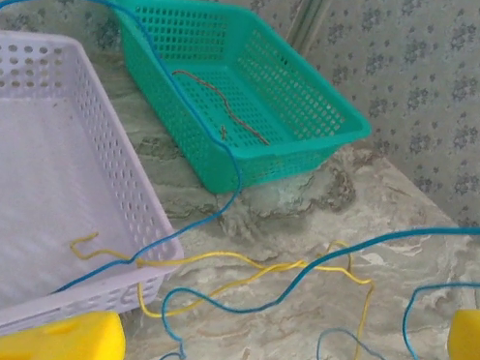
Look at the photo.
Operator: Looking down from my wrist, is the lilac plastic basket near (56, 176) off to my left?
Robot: Yes
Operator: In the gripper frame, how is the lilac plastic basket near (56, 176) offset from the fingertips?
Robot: 244 millimeters left, 90 millimeters down and 299 millimeters forward
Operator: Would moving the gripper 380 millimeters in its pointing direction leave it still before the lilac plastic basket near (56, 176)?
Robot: No
